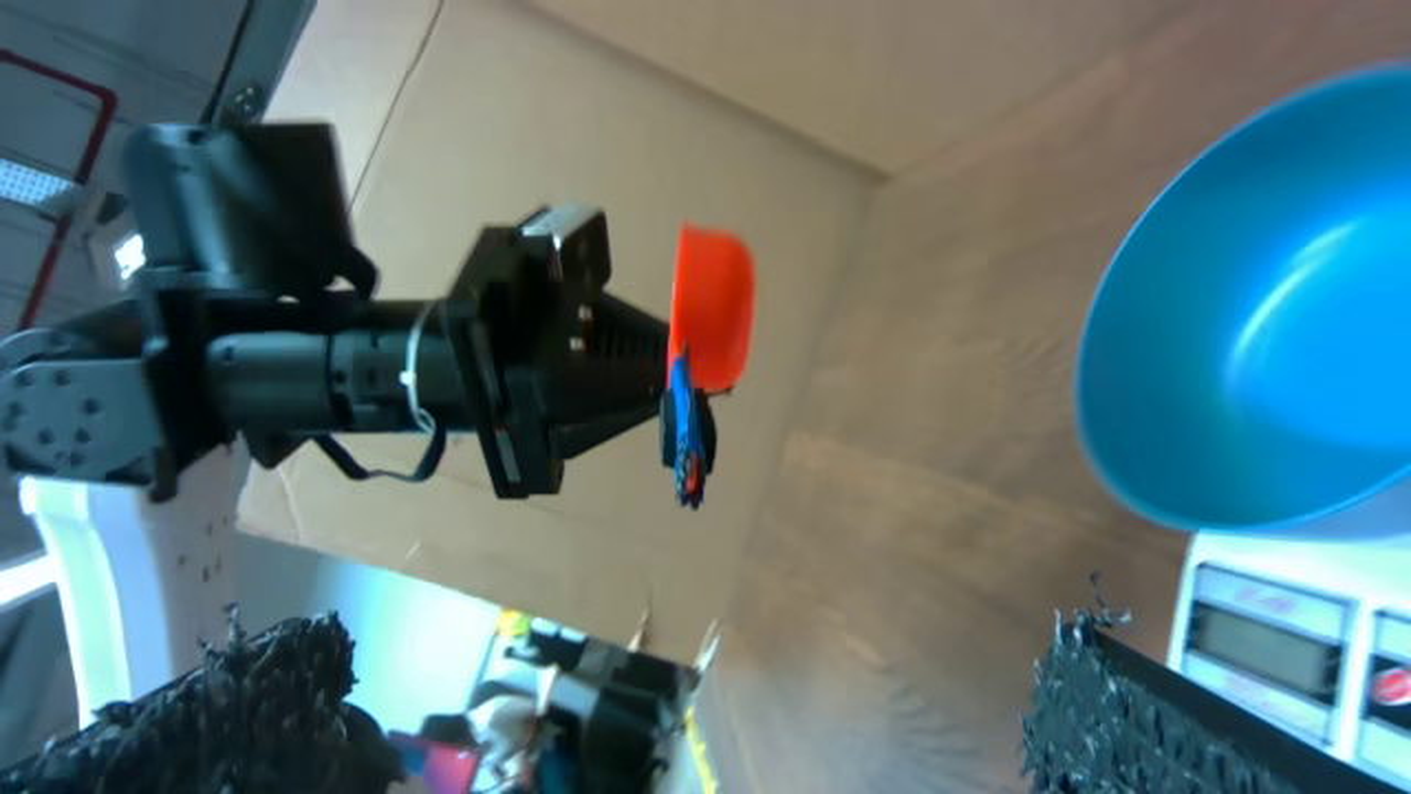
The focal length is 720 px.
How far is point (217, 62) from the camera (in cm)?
236.2
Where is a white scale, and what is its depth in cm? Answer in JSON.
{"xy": [1290, 629], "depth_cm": 28.1}
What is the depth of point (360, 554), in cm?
91.5
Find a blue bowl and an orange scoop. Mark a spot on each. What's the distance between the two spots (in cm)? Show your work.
Blue bowl: at (1246, 338), depth ≈ 31.8 cm
Orange scoop: at (713, 290), depth ≈ 24.8 cm
Gap across the image ≈ 24.1 cm
Depth gap = 31.8 − 24.8 = 7.0 cm
Distance = √(gap across the image² + depth gap²) = √(24.1² + 7.0²) = 25.1 cm
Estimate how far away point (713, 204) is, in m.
0.98
